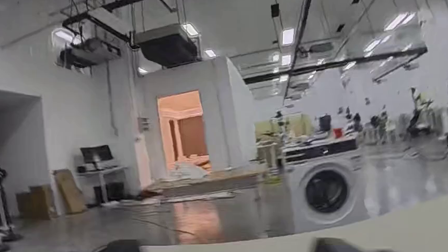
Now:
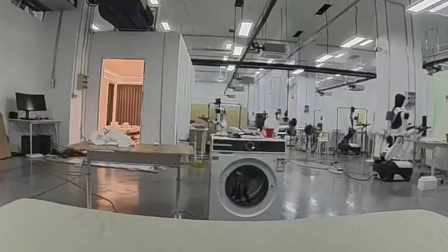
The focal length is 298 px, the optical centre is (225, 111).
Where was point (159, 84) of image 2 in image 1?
[217, 111]
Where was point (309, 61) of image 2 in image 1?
[358, 52]
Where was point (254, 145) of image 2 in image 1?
[326, 148]
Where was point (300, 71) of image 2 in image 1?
[352, 64]
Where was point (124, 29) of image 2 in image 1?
[171, 65]
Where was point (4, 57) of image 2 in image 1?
[62, 117]
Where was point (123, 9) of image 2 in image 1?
[165, 47]
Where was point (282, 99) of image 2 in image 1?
[340, 97]
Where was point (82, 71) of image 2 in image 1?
[141, 114]
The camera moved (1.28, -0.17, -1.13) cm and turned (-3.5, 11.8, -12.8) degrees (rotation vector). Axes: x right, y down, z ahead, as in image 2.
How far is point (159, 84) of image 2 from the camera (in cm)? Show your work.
Same point in image 1: (217, 111)
Lens distortion: small
With the camera's turn undone = (217, 111) rotated by (3.5, -11.8, 12.8) degrees = (157, 84)
Disparity in x = 157 - 159 = -2 px, too small to triangulate
Depth ≈ 719.2 cm
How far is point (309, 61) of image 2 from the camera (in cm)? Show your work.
Same point in image 1: (358, 52)
Lens distortion: too large to triangulate
Depth ≈ 936.5 cm
